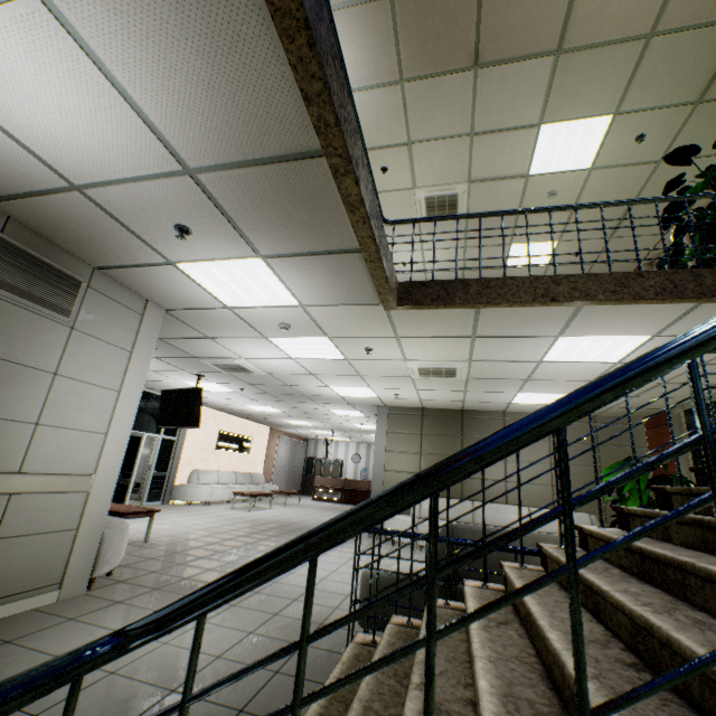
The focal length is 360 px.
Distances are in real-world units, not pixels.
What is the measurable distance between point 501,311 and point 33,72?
13.1 ft

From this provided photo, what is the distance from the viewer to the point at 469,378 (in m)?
6.53

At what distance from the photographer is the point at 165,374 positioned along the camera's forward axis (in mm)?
8531

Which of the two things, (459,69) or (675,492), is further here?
(459,69)

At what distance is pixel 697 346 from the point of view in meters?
0.82

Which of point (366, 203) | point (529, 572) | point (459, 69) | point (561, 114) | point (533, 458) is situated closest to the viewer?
point (366, 203)

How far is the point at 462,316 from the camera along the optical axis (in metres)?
4.13

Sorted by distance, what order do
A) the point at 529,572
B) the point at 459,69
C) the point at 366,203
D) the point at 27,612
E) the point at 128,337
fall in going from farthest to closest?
the point at 459,69 → the point at 128,337 → the point at 27,612 → the point at 529,572 → the point at 366,203

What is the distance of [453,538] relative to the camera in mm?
3246

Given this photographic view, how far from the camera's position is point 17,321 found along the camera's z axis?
3188mm

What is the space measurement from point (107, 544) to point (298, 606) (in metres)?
2.24

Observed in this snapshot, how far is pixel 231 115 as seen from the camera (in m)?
2.01

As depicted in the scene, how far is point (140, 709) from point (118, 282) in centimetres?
388

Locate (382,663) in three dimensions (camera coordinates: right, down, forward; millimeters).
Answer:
(53, 670, 784)

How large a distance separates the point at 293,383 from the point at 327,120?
667cm

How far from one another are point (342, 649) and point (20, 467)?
329 cm

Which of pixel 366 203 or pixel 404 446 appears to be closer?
pixel 366 203

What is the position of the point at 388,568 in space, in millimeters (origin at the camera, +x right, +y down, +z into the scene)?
(295, 2025, 3438)

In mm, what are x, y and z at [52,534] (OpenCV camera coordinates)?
(-2978, 1715, 3484)

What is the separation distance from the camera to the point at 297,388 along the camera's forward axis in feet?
28.6

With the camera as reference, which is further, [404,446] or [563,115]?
[404,446]

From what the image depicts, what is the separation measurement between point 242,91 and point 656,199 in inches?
164

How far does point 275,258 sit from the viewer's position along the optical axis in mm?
3357
